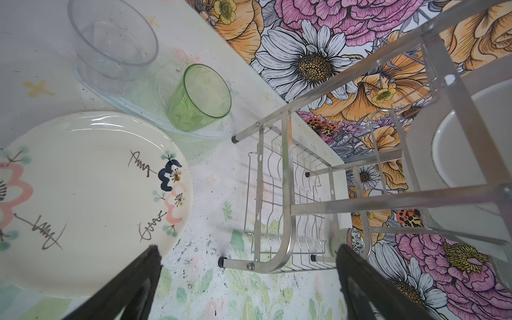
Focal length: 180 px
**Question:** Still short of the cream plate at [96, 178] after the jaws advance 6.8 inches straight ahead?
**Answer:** no

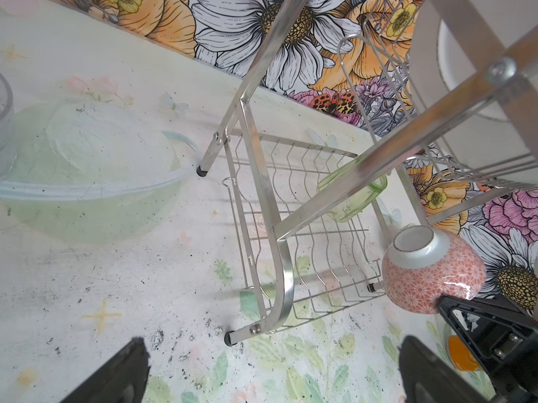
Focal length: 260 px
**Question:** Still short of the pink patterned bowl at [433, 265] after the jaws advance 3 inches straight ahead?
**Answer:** yes

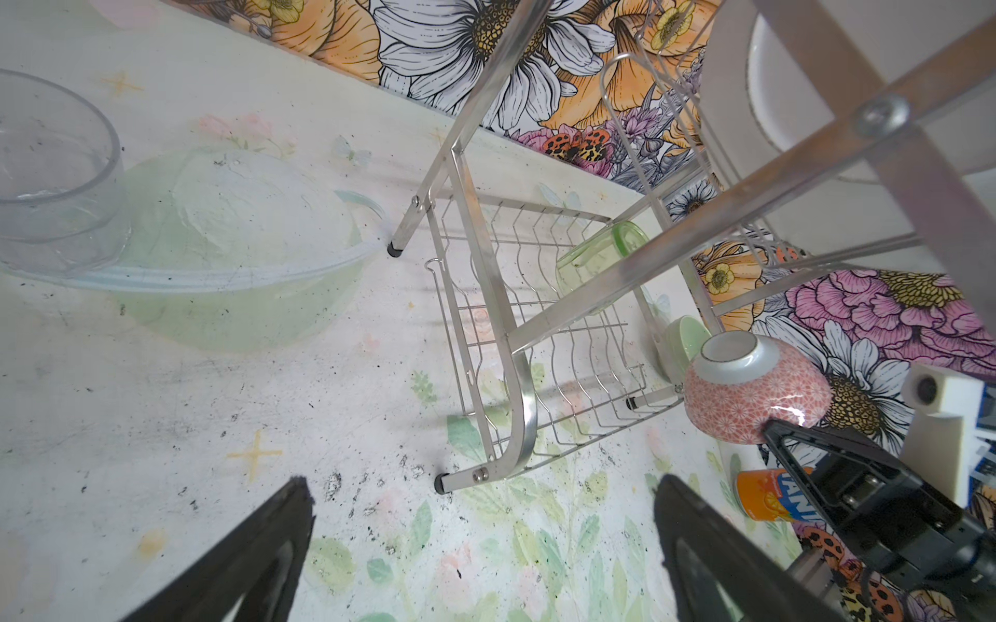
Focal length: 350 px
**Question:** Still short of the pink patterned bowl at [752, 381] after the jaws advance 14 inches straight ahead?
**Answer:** no

